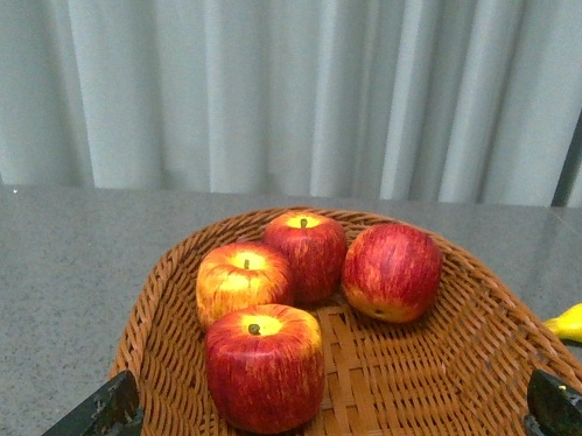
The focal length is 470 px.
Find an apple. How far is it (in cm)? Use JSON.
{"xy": [264, 349], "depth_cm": 23.6}
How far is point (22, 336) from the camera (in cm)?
35.7
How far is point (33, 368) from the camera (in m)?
0.325
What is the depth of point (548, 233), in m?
0.566
